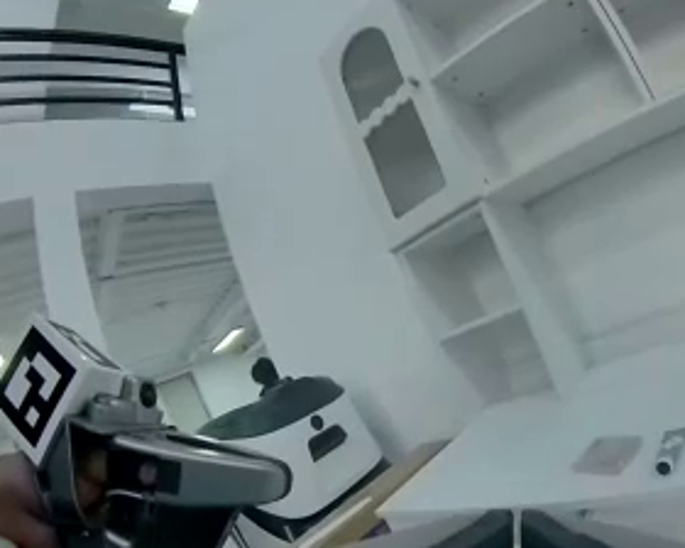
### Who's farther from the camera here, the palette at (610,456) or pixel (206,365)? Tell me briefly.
Pixel (206,365), I'd say.

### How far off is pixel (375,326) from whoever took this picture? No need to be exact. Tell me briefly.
The camera is 5 feet from pixel (375,326).

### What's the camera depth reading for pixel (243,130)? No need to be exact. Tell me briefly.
7 feet from the camera.

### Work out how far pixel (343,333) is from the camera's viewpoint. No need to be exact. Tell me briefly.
I'd say 5 feet.

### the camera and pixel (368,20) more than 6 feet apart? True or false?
false

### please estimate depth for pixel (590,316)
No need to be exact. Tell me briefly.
Close to 3 feet.

